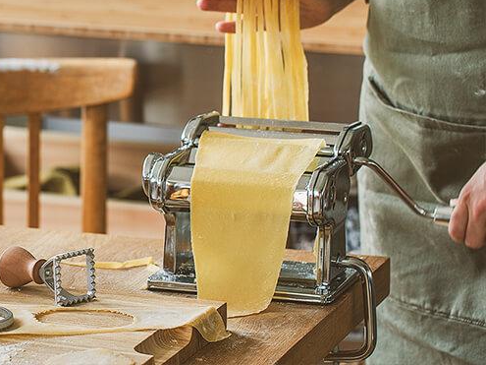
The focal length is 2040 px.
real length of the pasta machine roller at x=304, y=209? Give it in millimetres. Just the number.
307
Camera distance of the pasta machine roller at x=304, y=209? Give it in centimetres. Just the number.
198.7
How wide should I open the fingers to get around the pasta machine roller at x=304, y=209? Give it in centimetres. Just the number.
17.6
